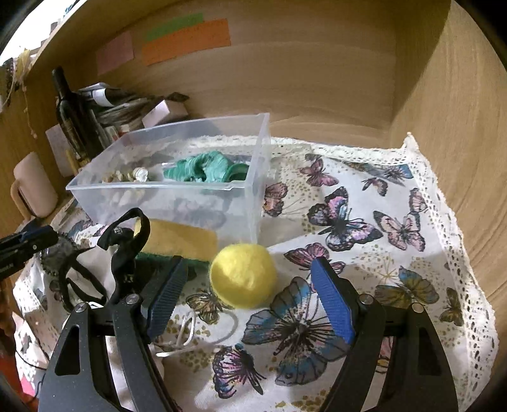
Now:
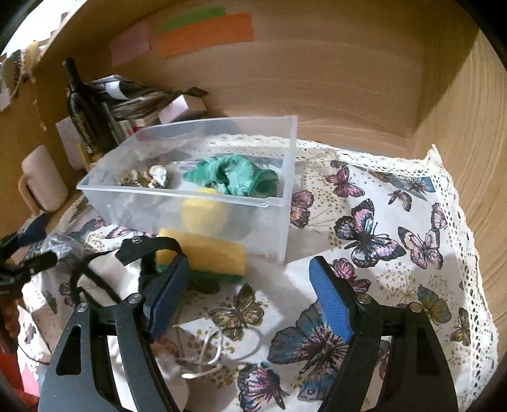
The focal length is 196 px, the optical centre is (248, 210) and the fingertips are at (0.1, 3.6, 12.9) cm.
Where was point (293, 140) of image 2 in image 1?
[265, 135]
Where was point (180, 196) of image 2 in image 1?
[159, 186]
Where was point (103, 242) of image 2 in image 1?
[91, 240]
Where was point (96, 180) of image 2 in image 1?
[84, 183]
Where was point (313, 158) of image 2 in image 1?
[288, 154]
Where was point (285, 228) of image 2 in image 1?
[254, 214]
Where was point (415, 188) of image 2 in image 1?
[392, 175]
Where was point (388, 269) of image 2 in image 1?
[364, 251]
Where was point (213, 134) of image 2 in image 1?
[193, 137]
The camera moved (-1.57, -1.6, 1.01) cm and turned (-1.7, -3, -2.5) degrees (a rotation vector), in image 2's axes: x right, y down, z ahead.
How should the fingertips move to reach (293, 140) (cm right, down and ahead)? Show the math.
Match in image 1: (265, 135)
Lens distortion: too large to triangulate
Depth ≈ 17.6 cm
Right of the camera ≈ 4.3 cm
Down from the camera ≈ -6.6 cm
Offset = (right, down, depth) − fingertips = (4.3, -6.6, 17.6) − (0.1, 3.6, 12.9) = (4.2, -10.2, 4.7) cm
Between the fingers? no
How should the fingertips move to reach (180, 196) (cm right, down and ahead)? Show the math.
Match in image 1: (159, 186)
Lens distortion: too large to triangulate
Depth ≈ 13.6 cm
Right of the camera ≈ -5.0 cm
Down from the camera ≈ -1.0 cm
Offset = (right, down, depth) − fingertips = (-5.0, -1.0, 13.6) − (0.1, 3.6, 12.9) = (-5.1, -4.6, 0.7) cm
Between the fingers? no
